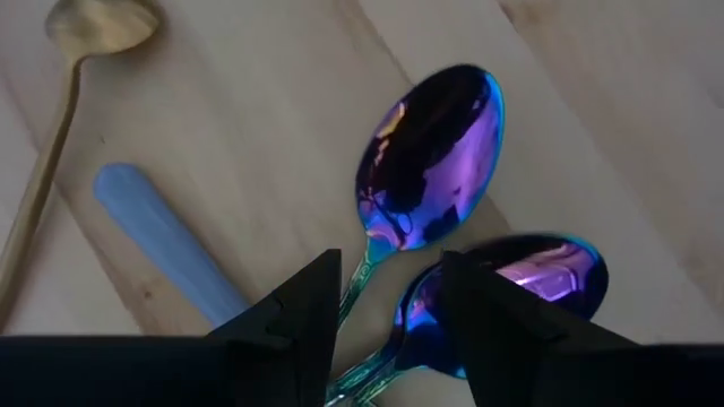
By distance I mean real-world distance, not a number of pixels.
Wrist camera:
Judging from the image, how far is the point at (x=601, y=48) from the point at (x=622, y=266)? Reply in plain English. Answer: The actual distance between the point at (x=601, y=48) and the point at (x=622, y=266) is close to 0.086 m.
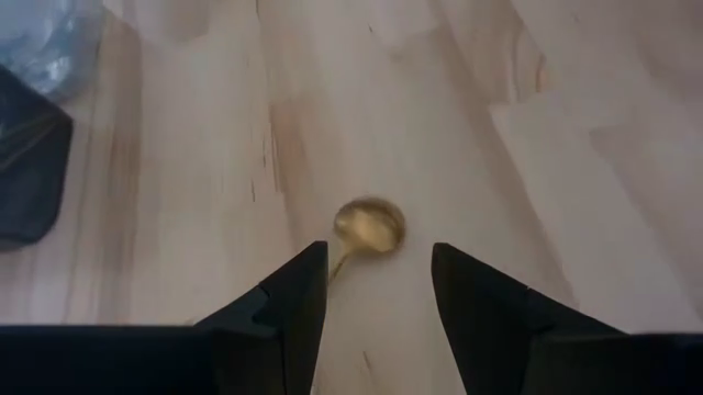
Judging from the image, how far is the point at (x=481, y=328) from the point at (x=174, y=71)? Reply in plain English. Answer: The actual distance between the point at (x=481, y=328) and the point at (x=174, y=71) is close to 0.322 m.
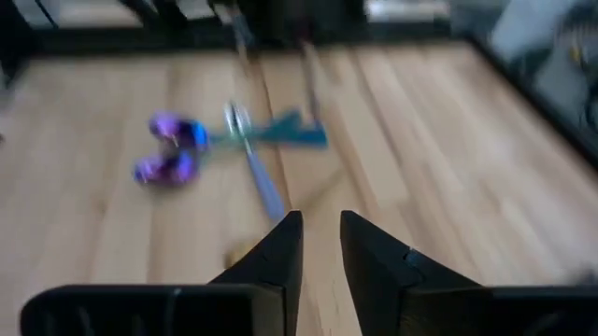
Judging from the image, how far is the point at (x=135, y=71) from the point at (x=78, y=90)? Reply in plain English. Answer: The actual distance between the point at (x=135, y=71) and the point at (x=78, y=90) is close to 0.076 m.
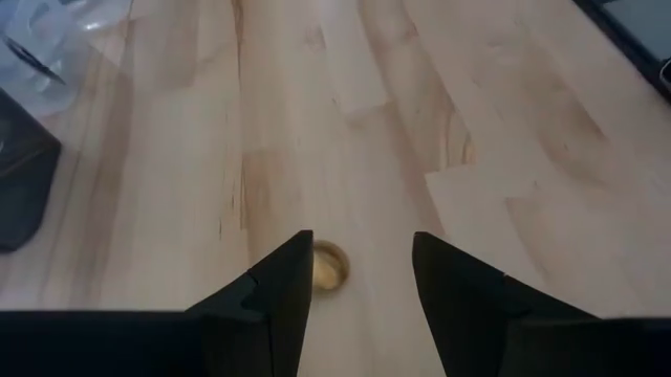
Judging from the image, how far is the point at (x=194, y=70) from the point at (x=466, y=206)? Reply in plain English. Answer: The actual distance between the point at (x=194, y=70) and the point at (x=466, y=206) is close to 0.305 m.
